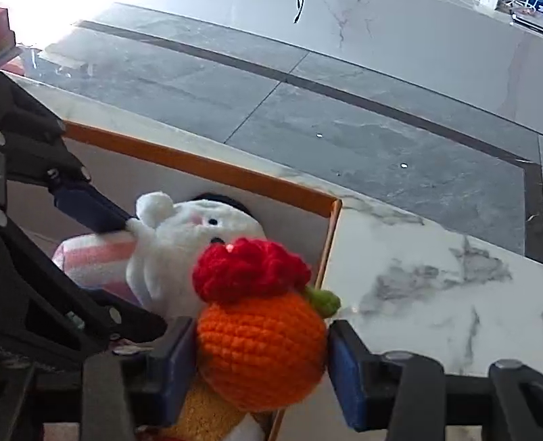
| depth of the spot at (487, 337) | 36 cm |
| the spot at (295, 135) depth (from camera) | 125 cm |
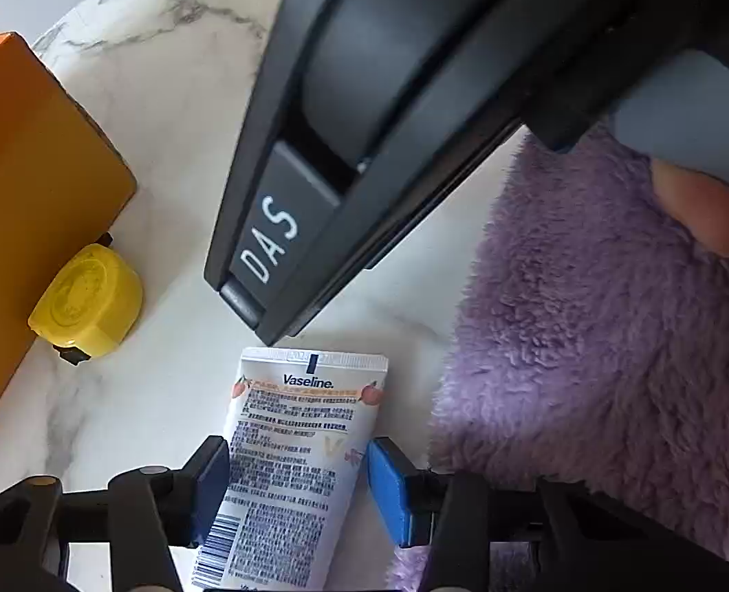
| depth of the spot at (353, 465) | 15 cm |
| the spot at (340, 313) depth (from camera) | 19 cm |
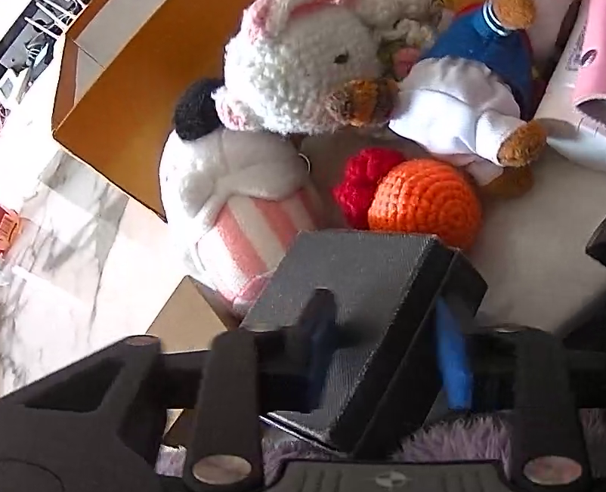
| depth of the spot at (71, 292) | 46 cm |
| the spot at (253, 201) depth (from camera) | 24 cm |
